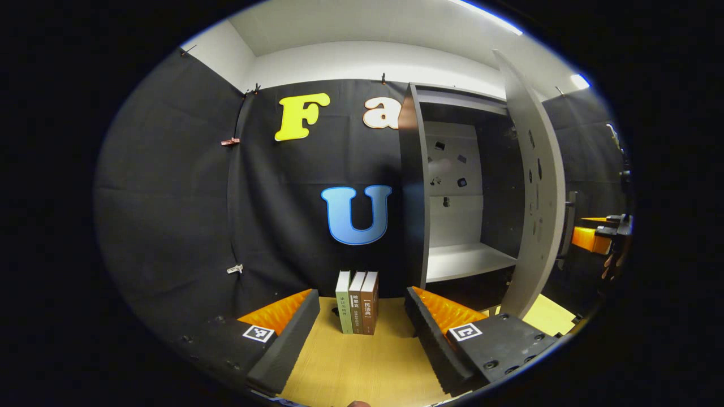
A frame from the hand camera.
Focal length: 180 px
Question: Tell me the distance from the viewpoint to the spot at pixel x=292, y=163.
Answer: 81.0 centimeters.

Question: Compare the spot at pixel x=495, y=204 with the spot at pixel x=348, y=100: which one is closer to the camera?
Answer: The spot at pixel x=495, y=204.

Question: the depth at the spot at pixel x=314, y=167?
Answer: 82.2 centimeters.

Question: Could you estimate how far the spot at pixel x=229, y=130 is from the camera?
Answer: 68.0 centimeters.

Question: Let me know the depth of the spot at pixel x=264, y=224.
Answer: 78.4 centimeters.

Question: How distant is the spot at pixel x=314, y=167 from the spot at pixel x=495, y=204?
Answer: 83.2 centimeters.

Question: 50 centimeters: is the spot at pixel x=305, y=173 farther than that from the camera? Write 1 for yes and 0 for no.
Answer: 1

